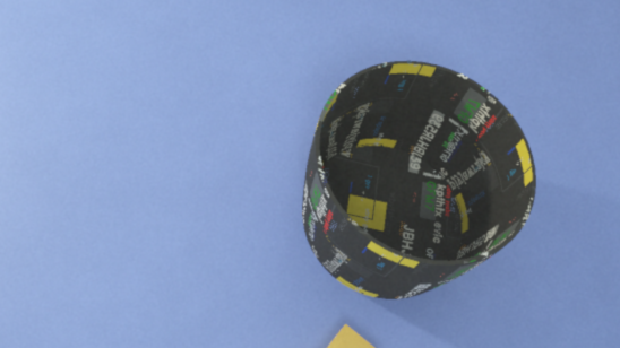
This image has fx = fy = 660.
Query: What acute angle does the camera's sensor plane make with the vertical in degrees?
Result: 61
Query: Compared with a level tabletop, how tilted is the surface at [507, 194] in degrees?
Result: 86
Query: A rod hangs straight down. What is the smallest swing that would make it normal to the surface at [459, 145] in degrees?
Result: 84
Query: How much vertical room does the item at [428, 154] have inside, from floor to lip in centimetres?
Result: 9.4
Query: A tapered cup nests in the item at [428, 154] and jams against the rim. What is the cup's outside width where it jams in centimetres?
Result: 13.4
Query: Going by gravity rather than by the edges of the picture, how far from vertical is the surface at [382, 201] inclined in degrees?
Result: 90
